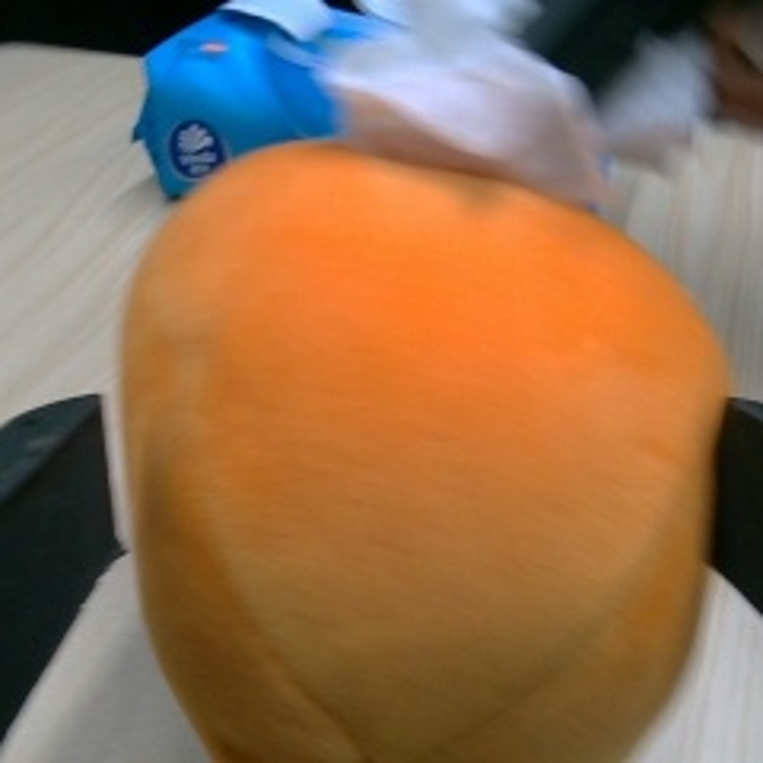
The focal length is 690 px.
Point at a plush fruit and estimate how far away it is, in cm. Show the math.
Position in the image: (418, 462)
Endpoints: (128, 451), (713, 451)
Size in the image = 713 - 128 = 585 px
Physical size ≈ 7.3 cm
Distance from the camera = focal length · physical size / size in the image = 690 · 7.3 / 585 = 8.6 cm
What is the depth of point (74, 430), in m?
0.08
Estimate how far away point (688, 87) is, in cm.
12.0
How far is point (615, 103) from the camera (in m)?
0.12
